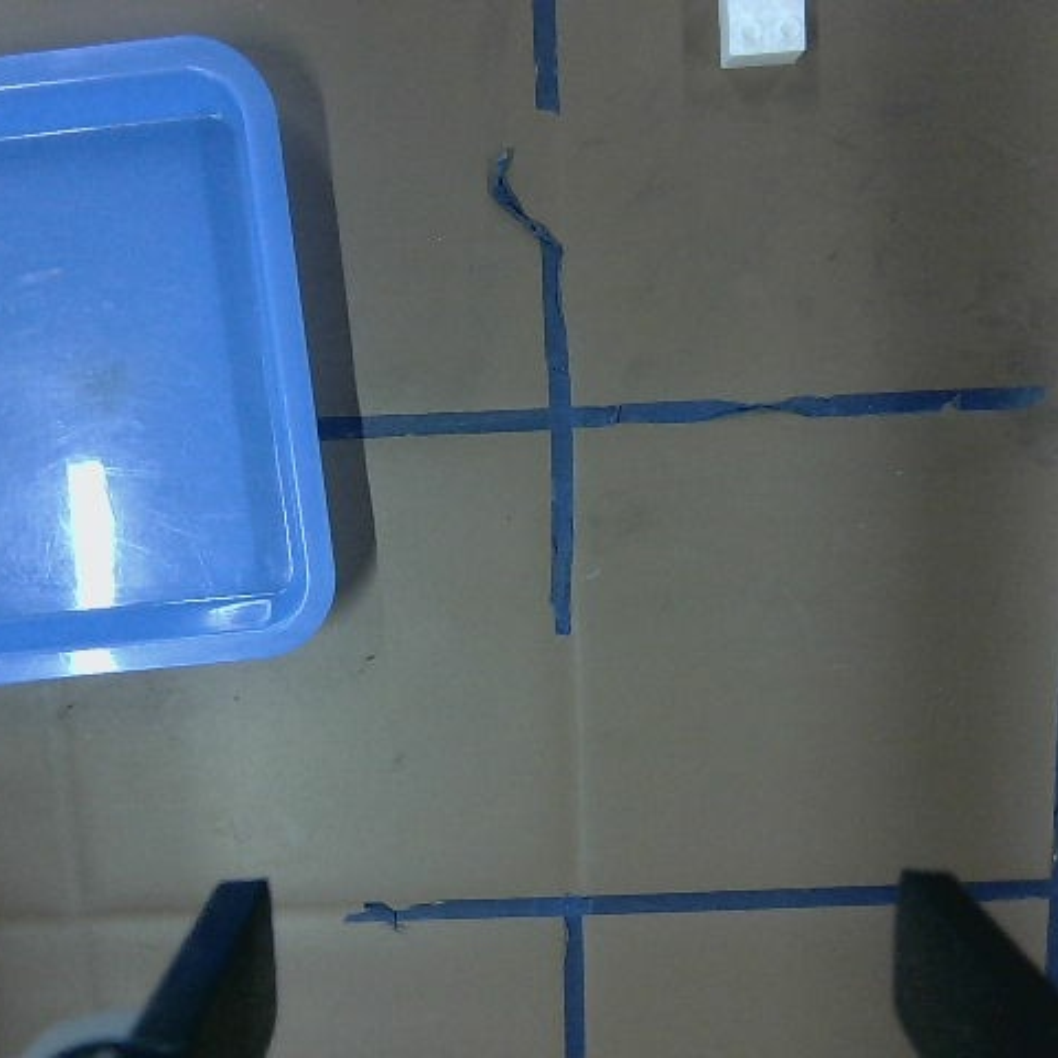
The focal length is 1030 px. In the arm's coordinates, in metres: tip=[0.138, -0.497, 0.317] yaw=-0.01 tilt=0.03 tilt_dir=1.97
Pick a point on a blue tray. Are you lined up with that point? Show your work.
Blue tray: at (60, 479)
Spot straight below the gripper: (539, 594)
Error right in the picture ≈ -0.221 m
Error up in the picture ≈ 0.059 m
Picture right, in the arm's axes = (cos(yaw), sin(yaw)) = (cos(-0.01), sin(-0.01)) = (1.000, -0.010)
Picture up, in the arm's axes = (-sin(yaw), cos(yaw)) = (0.010, 1.000)
Move = error right * picture right + error up * picture up = -0.221 * (1.000, -0.010) + 0.059 * (0.010, 1.000) = (-0.220, 0.061) m
New position = tip + move = (0.138, -0.497) + (-0.220, 0.061) = (-0.082, -0.436) m
Length of the move = sqrt((-0.220)^2 + 0.061^2) = 0.228 m
Lined up (within 0.02 m)? 0.228 >= 0.02, so no
